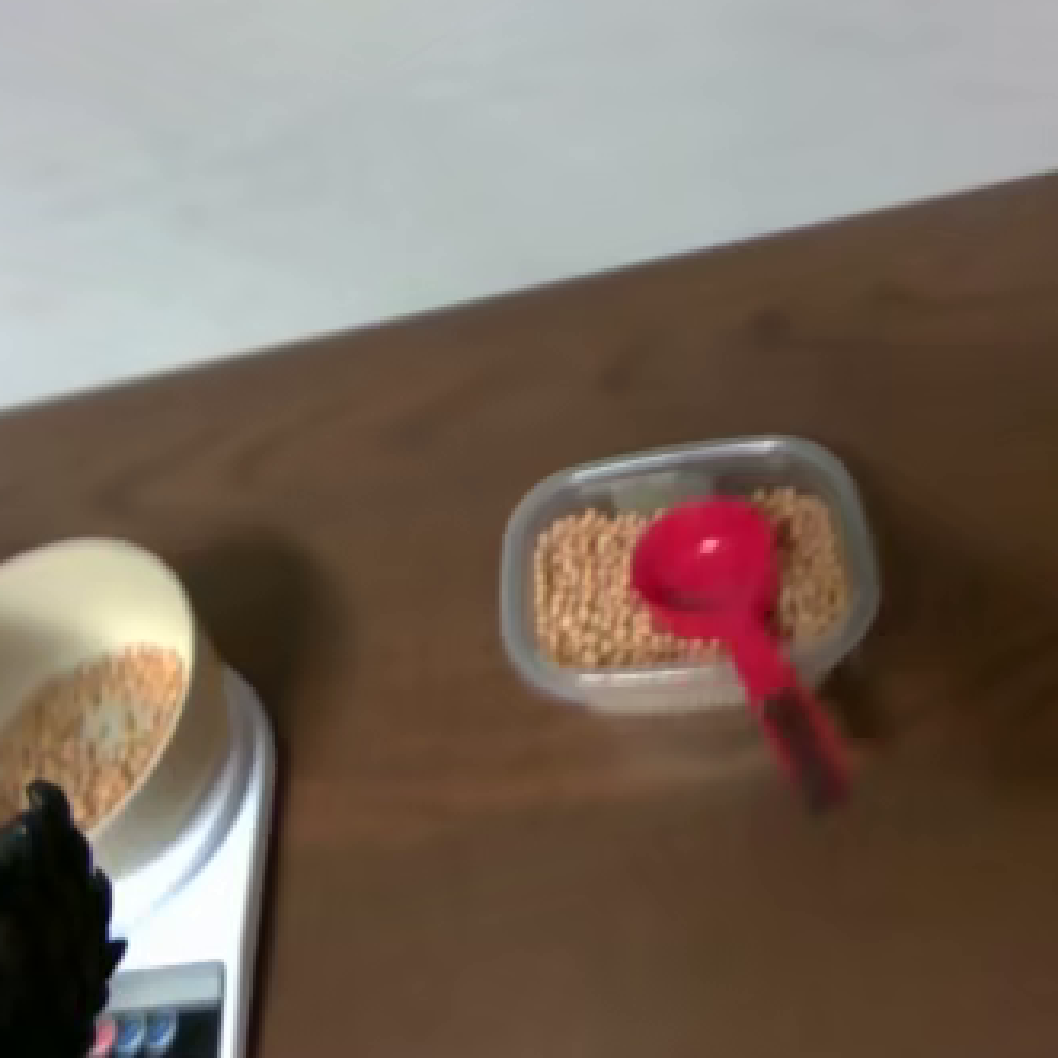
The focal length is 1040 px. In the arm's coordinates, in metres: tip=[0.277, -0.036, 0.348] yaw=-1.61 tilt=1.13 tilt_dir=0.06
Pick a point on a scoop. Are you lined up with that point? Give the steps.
Scoop: pixel (701, 573)
Spot straight below the gripper: below the picture
Error right in the picture ≈ -0.005 m
Error up in the picture ≈ 0.235 m
Picture right, in the arm's axes = (cos(yaw), sin(yaw)) = (cos(-1.61), sin(-1.61)) = (-0.039, -0.999)
Picture up, in the arm's axes = (-sin(yaw), cos(yaw)) = (0.999, -0.039)
Move = error right * picture right + error up * picture up = -0.005 * (-0.039, -0.999) + 0.235 * (0.999, -0.039) = (0.235, -0.004) m
Target = tip + move = (0.277, -0.036) + (0.235, -0.004) = (0.512, -0.040) m
Distance to move = sqrt(0.235^2 + (-0.004)^2) = 0.235 m
Lined up (within 0.02 m)? 0.235 >= 0.02, so no
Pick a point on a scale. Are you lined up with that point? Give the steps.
Scale: pixel (183, 912)
Spot straight below the gripper: below the picture
Error right in the picture ≈ -0.250 m
Error up in the picture ≈ 0.115 m
Picture right, in the arm's axes = (cos(yaw), sin(yaw)) = (cos(-1.61), sin(-1.61)) = (-0.039, -0.999)
Picture up, in the arm's axes = (-sin(yaw), cos(yaw)) = (0.999, -0.039)
Move = error right * picture right + error up * picture up = -0.250 * (-0.039, -0.999) + 0.115 * (0.999, -0.039) = (0.125, 0.245) m
Target = tip + move = (0.277, -0.036) + (0.125, 0.245) = (0.402, 0.209) m
Distance to move = sqrt(0.125^2 + 0.245^2) = 0.275 m
Lined up (within 0.02 m)? 0.275 >= 0.02, so no
